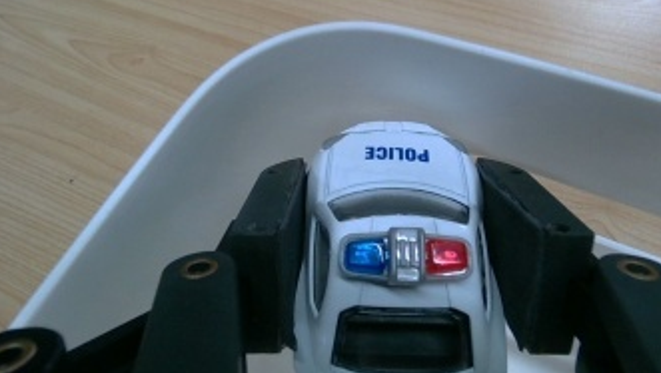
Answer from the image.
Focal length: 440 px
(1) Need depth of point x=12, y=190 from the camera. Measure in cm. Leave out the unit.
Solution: 27.1
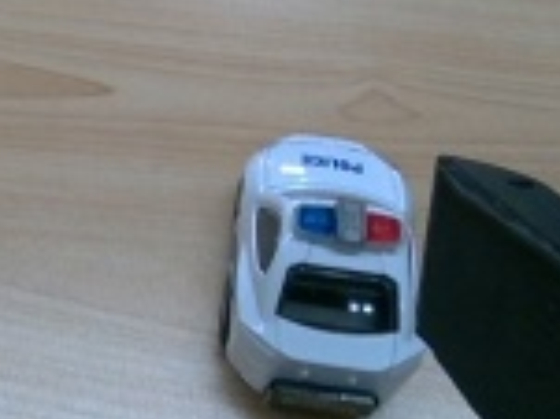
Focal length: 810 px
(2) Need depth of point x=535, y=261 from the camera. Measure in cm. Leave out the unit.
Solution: 8.6
